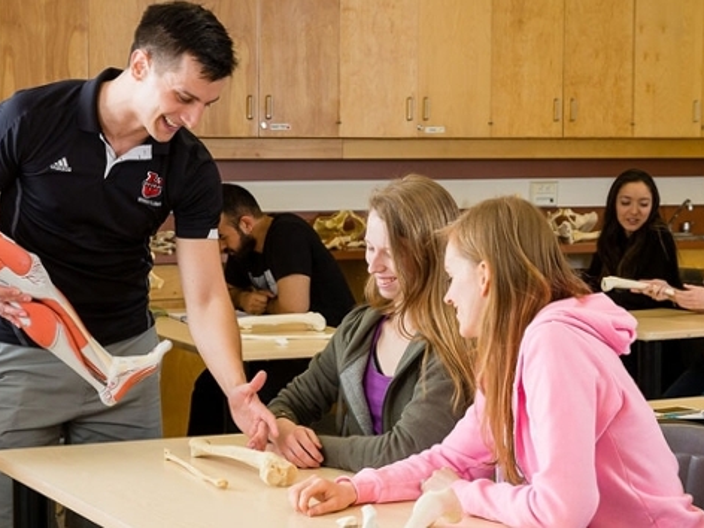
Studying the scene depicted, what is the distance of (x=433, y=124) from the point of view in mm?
7018

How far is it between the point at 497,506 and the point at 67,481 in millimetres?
757

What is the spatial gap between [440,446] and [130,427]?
76cm

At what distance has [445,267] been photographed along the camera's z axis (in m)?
2.60

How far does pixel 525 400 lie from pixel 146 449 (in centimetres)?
88

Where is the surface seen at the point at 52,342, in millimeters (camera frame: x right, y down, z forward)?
(-532, 139, 2584)

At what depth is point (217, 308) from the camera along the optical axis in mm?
3053

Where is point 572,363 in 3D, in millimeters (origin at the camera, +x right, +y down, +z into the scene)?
(320, 145, 2146)

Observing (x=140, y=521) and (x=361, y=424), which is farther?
(x=361, y=424)

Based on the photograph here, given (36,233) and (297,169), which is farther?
(297,169)

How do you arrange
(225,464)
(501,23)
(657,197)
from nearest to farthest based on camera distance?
(225,464) → (657,197) → (501,23)

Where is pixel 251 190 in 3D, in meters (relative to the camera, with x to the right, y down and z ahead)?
(-0.48, -0.35, 6.91)

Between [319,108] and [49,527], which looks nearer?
[49,527]

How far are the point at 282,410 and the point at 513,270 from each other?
0.94 metres

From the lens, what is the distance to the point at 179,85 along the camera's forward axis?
8.74 ft

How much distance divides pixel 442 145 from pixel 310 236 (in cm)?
205

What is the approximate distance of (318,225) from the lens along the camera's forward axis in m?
6.78

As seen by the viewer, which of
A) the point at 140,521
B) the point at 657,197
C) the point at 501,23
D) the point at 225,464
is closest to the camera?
the point at 140,521

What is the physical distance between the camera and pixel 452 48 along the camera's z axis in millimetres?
7030

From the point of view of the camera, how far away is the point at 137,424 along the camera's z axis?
3029 millimetres

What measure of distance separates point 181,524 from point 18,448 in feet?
2.56

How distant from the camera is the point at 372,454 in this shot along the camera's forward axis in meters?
2.70

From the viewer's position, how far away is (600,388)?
2168 mm
